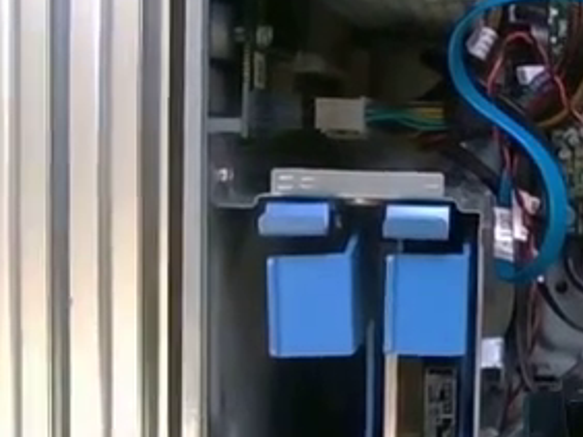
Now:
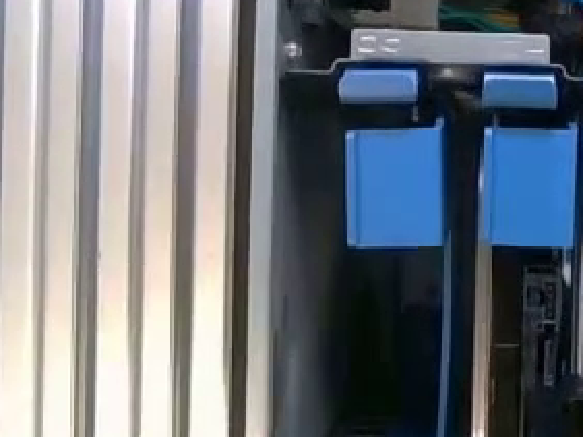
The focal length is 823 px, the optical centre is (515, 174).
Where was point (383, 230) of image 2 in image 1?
[300, 342]
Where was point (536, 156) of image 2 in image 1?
[433, 278]
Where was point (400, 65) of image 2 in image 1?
[314, 199]
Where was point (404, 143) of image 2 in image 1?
[318, 268]
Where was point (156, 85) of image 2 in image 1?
[119, 148]
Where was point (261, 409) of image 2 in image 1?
out of view
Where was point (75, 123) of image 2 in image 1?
[45, 183]
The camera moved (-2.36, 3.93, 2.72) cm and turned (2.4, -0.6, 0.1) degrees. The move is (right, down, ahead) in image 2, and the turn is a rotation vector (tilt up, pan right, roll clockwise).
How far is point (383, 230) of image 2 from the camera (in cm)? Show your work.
Match in image 1: (300, 342)
Lens distortion: small
Without the rotation = (300, 342) rotated by (-2.4, 0.6, -0.1) degrees = (308, 378)
Shift in y = 378 - 230 = 148 px
Pixels from centre = 378 - 174 = 204 px
Depth = (focal length * move down - pixels from centre * move ahead) / shift = (823 * 3.93 - 204 * 2.72) / 148 = (3234.39 - 554.88) / 148 = 2679.51 / 148 = 18.1 cm
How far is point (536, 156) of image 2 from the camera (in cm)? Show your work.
Match in image 1: (433, 278)
Lens distortion: small
Without the rotation = (433, 278) rotated by (-2.4, 0.6, -0.1) degrees = (441, 313)
Shift in y = 313 - 156 = 157 px
Pixels from centre = 313 - 174 = 139 px
Depth = (focal length * move down - pixels from centre * move ahead) / shift = (823 * 3.93 - 139 * 2.72) / 157 = (3234.39 - 378.08) / 157 = 2856.31 / 157 = 18.2 cm
